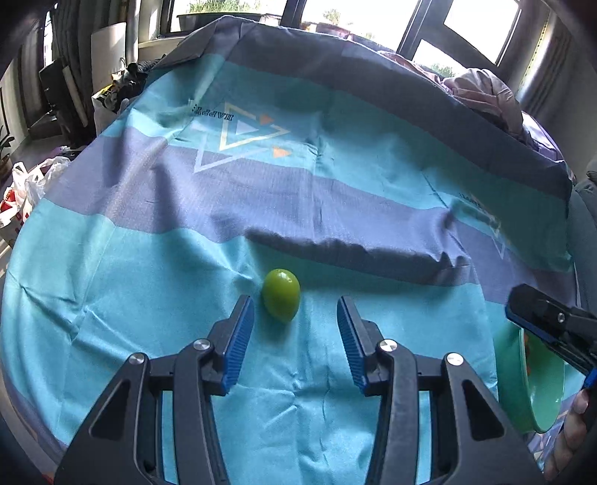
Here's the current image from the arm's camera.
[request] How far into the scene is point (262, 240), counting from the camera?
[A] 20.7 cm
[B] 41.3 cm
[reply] A
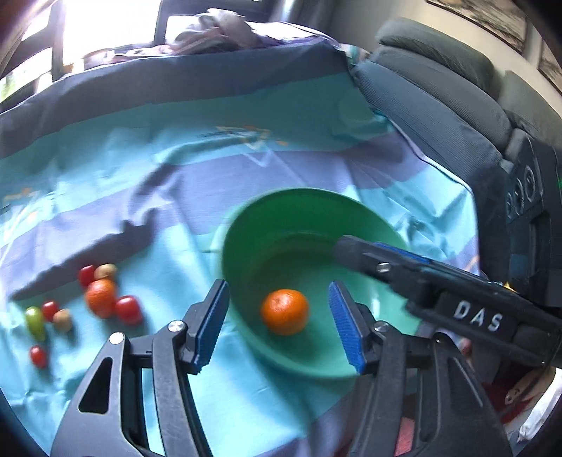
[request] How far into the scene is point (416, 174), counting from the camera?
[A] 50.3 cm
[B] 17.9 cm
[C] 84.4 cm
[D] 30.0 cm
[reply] A
